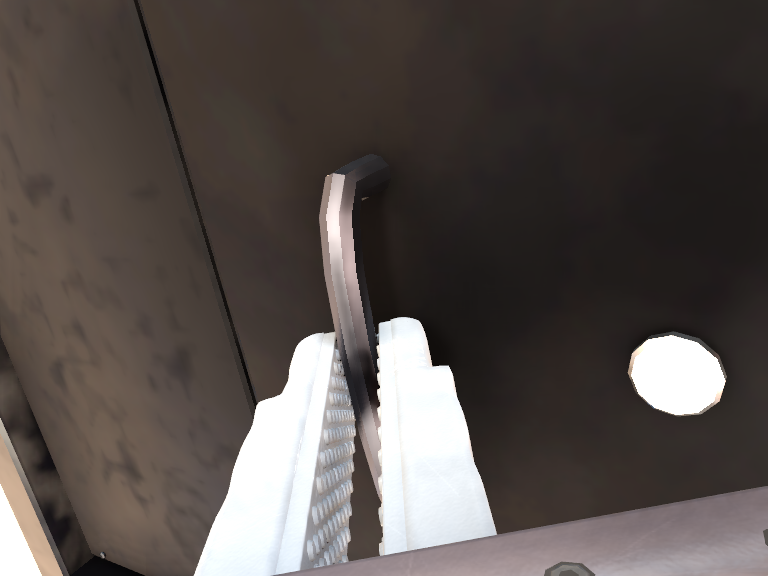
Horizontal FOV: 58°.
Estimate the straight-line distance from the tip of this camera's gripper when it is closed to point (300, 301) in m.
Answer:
0.04

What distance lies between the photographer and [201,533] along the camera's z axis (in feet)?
1.46

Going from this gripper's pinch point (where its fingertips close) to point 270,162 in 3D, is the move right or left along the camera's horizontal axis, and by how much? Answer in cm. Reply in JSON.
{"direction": "left", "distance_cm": 2.7}

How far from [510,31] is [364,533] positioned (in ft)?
0.55

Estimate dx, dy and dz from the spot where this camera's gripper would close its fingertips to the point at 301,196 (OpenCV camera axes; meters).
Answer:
(-0.018, -0.047, 0.008)

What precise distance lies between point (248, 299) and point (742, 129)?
0.15 m

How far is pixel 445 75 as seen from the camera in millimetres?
156

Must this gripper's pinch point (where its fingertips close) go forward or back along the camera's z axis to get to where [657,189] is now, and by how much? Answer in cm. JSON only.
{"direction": "back", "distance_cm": 4.4}

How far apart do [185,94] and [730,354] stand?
159 millimetres

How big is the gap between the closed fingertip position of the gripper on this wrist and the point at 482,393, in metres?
0.03

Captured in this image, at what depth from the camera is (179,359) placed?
1.258 feet

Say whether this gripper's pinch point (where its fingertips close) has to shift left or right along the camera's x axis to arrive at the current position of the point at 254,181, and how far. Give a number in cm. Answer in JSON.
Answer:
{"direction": "left", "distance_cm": 3.3}

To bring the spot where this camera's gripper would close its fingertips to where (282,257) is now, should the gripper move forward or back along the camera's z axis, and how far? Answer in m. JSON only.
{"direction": "forward", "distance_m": 0.022}

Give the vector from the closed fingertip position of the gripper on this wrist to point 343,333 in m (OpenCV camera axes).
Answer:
(-0.005, -0.010, -0.018)

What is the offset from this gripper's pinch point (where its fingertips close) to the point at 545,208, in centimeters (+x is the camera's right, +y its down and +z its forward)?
(4.1, -3.9, -2.9)

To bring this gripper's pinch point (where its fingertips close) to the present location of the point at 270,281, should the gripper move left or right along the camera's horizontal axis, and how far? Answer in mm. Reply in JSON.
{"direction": "left", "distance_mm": 30}

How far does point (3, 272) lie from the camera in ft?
1.49

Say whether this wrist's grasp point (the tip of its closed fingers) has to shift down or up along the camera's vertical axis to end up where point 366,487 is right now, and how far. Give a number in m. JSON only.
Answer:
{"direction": "down", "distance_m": 0.044}

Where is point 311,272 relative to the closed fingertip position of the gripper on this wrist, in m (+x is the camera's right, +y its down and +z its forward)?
(-0.017, -0.026, 0.018)

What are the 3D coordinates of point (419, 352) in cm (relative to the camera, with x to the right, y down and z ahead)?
(0.8, 1.5, 15.7)
